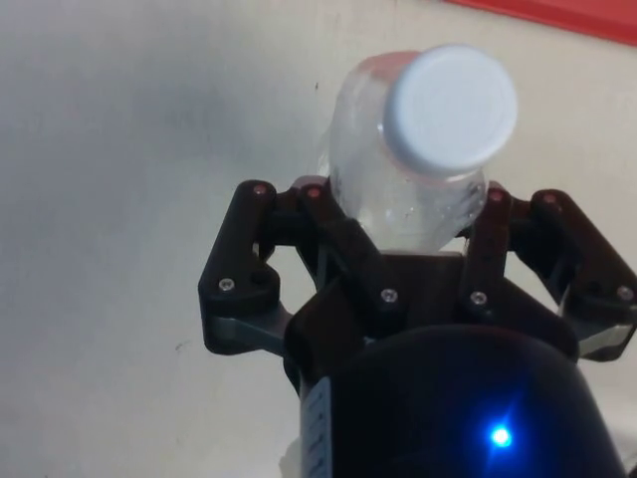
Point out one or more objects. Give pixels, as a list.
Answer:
- white cap (453, 108)

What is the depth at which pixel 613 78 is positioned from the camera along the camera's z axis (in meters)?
0.430

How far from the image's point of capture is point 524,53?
40.8cm

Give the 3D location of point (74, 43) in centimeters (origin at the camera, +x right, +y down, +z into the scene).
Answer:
(-14.5, -12.1, 35.9)

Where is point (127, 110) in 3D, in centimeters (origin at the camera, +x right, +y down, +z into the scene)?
(-12.3, -8.9, 38.8)

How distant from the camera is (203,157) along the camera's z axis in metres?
0.415

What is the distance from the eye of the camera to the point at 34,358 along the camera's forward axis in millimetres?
498

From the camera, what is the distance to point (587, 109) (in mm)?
441

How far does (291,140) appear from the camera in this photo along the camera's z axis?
16.44 inches

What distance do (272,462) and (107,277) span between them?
279 mm

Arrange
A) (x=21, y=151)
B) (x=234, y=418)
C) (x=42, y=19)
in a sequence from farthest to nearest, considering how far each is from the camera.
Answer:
1. (x=234, y=418)
2. (x=21, y=151)
3. (x=42, y=19)

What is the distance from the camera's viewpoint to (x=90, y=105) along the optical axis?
0.382 m

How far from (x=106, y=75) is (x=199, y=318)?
0.209 metres

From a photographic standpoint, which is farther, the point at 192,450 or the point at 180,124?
the point at 192,450

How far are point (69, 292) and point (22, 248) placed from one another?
49mm

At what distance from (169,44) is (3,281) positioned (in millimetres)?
220

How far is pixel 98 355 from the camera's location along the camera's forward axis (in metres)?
0.506

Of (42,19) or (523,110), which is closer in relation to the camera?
(42,19)
